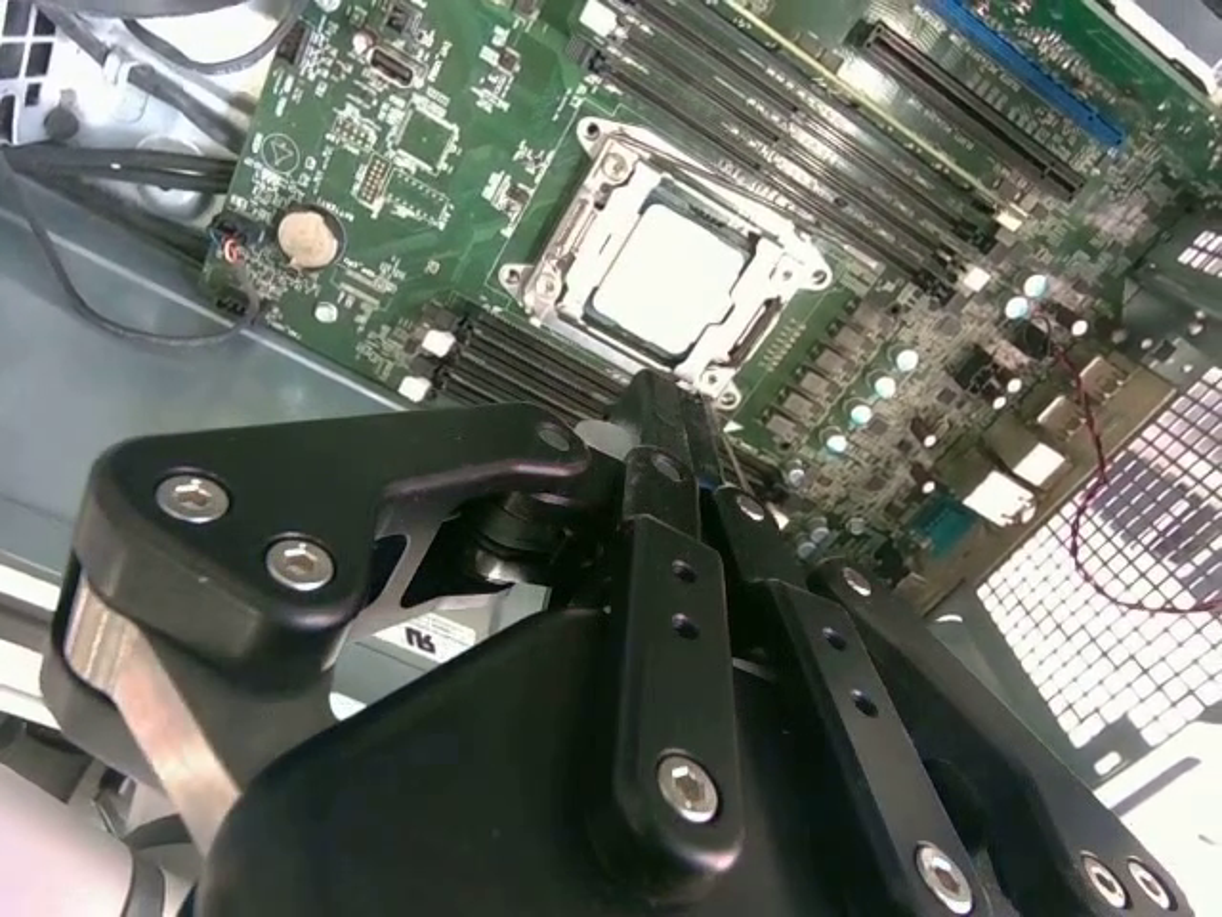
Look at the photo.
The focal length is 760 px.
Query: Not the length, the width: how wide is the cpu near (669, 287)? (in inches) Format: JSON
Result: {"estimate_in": 1.7}
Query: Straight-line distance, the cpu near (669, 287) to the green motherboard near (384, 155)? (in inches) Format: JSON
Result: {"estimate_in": 4.2}
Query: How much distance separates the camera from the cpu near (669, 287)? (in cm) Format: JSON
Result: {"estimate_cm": 26.5}
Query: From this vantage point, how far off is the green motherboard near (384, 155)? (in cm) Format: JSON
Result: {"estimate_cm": 25.2}
